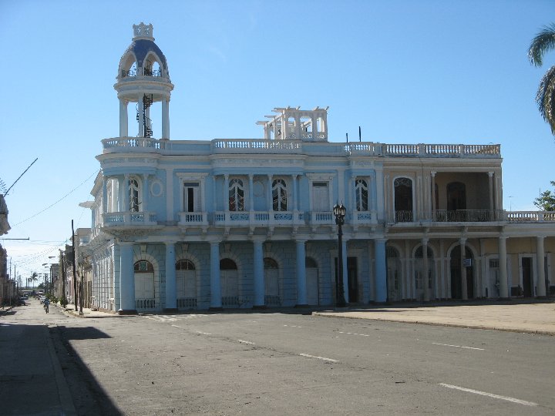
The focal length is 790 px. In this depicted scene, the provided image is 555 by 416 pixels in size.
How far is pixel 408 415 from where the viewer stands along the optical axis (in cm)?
930

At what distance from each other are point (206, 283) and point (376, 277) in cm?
1064

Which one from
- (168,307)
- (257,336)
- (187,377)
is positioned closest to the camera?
(187,377)

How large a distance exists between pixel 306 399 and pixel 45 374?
570 centimetres

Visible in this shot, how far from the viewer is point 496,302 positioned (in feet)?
157

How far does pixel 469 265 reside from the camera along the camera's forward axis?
50.8m

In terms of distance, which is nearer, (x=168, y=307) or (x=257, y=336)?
(x=257, y=336)

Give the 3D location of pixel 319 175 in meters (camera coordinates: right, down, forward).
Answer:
(2.60, -2.03, 49.16)

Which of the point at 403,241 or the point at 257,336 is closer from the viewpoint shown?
the point at 257,336

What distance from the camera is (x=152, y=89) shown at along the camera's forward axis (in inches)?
1893

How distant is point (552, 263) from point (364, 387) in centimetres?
4621

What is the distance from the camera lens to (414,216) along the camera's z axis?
5066cm

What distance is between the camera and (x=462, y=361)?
14.2 m

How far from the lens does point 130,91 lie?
48031 mm

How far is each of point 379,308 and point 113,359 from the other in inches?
1030

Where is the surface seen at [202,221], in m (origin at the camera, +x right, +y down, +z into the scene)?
(-4.42, 0.79, 46.62)

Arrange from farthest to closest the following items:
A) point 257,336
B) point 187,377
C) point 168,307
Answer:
point 168,307 → point 257,336 → point 187,377

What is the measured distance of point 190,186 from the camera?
156 feet

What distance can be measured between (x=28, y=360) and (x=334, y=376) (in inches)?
297

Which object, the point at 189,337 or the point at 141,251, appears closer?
the point at 189,337

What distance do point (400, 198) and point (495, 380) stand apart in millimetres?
39939

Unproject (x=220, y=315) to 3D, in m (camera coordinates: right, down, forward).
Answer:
(-2.86, 5.43, 40.06)

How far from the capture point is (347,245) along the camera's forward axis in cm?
5031
